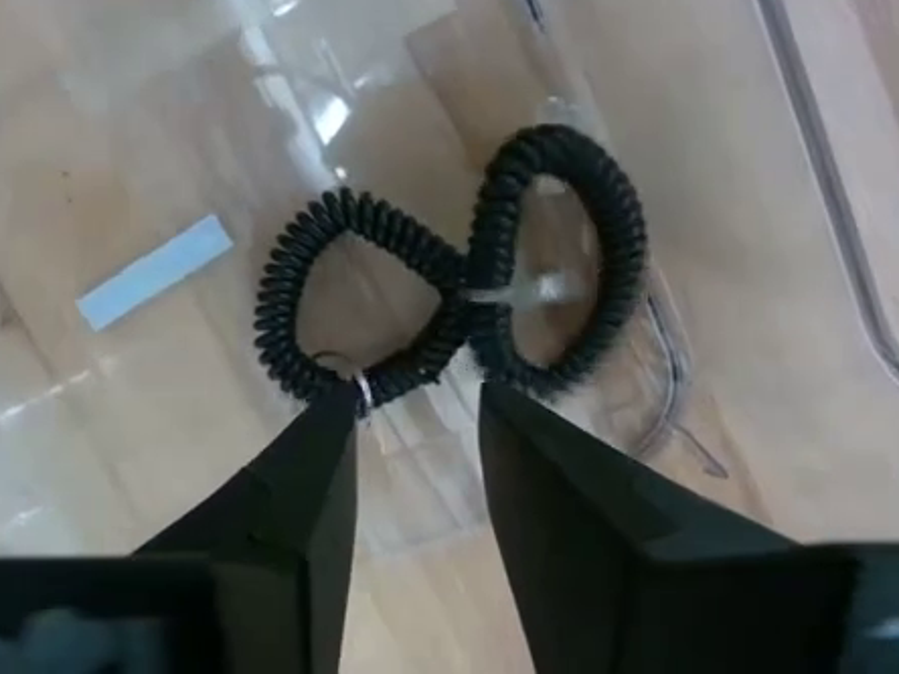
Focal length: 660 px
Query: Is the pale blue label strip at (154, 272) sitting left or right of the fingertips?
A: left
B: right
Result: A
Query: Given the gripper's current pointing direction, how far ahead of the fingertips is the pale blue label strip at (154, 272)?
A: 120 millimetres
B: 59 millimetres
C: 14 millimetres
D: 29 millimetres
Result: B
